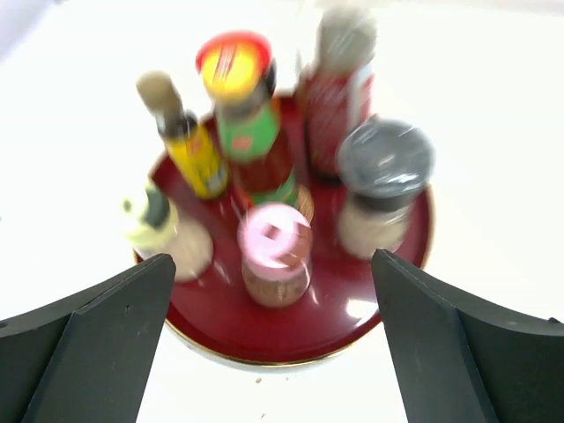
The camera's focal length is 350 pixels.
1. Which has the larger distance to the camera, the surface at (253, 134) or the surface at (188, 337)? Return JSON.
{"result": "surface at (188, 337)"}
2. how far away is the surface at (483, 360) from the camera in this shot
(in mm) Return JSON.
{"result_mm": 66}
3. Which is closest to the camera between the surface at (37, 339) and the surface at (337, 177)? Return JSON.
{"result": "surface at (37, 339)"}
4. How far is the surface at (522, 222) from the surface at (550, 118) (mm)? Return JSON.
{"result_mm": 140}
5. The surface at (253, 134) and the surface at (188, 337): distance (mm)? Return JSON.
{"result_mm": 186}
